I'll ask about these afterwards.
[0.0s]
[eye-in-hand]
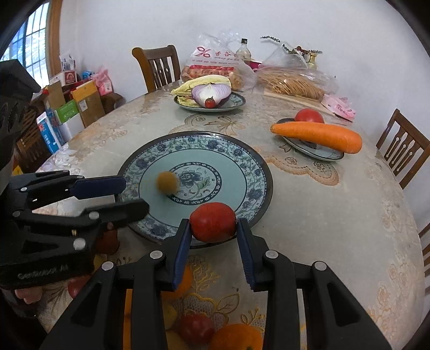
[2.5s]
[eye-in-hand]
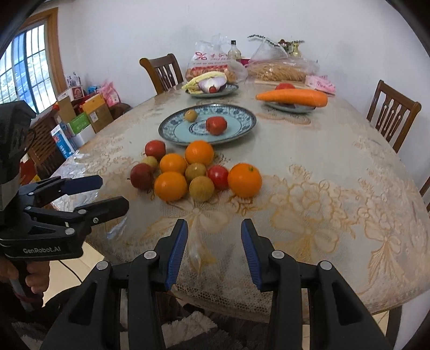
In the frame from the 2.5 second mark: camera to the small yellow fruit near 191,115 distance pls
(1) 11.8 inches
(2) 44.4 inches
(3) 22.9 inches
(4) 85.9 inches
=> 1
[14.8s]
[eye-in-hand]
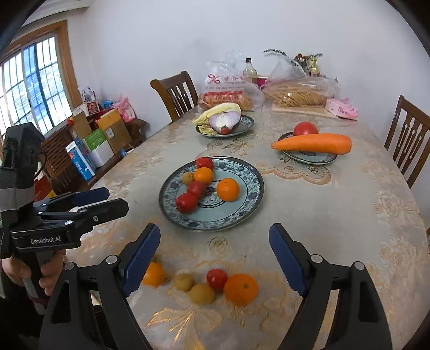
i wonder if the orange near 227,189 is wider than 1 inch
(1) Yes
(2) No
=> 1
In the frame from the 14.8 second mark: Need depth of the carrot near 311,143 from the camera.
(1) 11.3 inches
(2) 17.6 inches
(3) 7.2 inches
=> 1
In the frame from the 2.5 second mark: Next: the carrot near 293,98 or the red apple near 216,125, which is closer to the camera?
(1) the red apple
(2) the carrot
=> 1
